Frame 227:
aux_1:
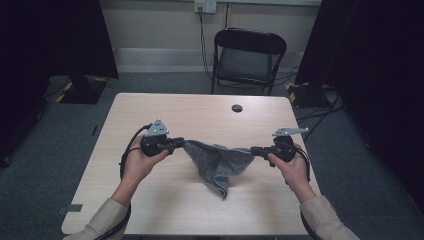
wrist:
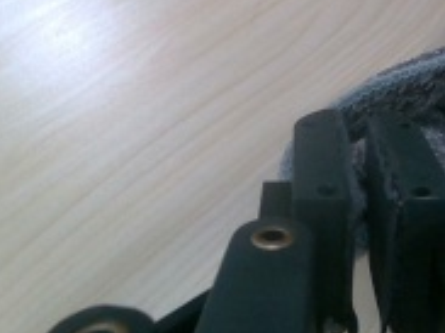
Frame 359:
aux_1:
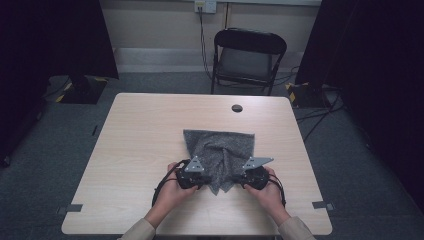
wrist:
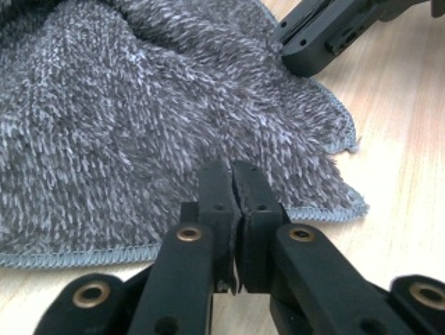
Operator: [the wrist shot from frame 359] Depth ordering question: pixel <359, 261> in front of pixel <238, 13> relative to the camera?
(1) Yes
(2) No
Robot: 1
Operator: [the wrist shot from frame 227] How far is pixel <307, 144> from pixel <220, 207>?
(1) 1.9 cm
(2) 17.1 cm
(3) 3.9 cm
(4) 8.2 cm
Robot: 2
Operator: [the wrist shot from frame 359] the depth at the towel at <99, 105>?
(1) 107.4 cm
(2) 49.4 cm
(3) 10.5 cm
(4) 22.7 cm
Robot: 3
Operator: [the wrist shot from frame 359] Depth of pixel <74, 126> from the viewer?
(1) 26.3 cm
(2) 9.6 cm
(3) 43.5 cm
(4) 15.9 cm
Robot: 2
